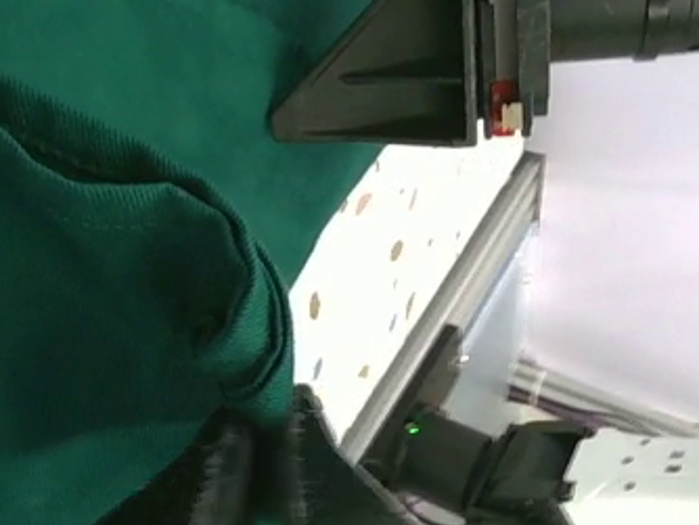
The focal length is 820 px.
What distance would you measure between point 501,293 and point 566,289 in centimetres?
11.3

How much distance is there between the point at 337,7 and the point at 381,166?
0.117 m

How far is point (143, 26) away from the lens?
0.236 metres

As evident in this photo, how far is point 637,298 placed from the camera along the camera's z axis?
0.803m

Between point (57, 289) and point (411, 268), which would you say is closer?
point (57, 289)

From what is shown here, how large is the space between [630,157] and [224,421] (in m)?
0.641

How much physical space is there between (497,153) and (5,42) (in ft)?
1.606

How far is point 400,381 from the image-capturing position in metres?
0.582

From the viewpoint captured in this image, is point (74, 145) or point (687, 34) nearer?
point (74, 145)

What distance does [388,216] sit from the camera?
475 mm

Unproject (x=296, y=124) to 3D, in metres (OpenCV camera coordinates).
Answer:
(-0.021, -0.053, 0.312)

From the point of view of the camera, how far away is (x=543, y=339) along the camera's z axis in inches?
35.78

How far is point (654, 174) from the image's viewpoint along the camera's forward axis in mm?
697

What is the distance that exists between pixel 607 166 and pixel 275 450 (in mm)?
658

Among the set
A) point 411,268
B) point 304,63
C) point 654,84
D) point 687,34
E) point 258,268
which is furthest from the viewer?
point 654,84

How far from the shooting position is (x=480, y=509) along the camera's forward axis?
1.803 feet

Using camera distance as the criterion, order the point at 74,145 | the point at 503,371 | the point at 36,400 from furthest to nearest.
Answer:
1. the point at 503,371
2. the point at 36,400
3. the point at 74,145

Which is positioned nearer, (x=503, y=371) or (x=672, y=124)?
(x=672, y=124)

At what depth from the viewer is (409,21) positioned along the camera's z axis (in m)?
0.285

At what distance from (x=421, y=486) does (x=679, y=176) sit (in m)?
0.339

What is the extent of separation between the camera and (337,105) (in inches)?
12.04

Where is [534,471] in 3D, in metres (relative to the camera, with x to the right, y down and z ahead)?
(0.120, 0.135, 0.534)

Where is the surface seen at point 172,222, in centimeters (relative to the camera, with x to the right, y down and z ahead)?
(-3.4, -0.8, 15.4)
